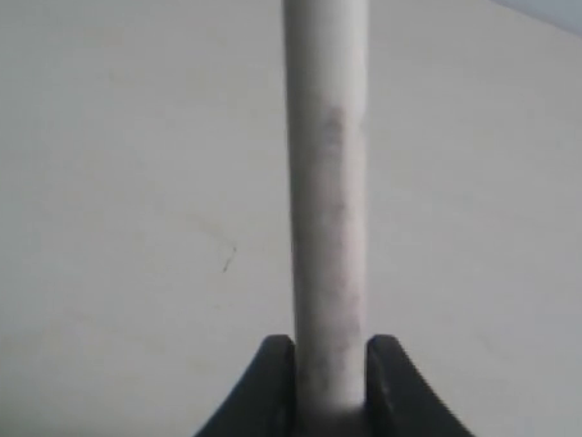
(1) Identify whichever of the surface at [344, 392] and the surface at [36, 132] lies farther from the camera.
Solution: the surface at [36, 132]
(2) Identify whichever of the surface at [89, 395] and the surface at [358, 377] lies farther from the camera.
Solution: the surface at [89, 395]
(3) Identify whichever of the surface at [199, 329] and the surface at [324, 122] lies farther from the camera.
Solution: the surface at [199, 329]
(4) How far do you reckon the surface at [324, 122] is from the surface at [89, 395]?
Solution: roughly 6.1 in
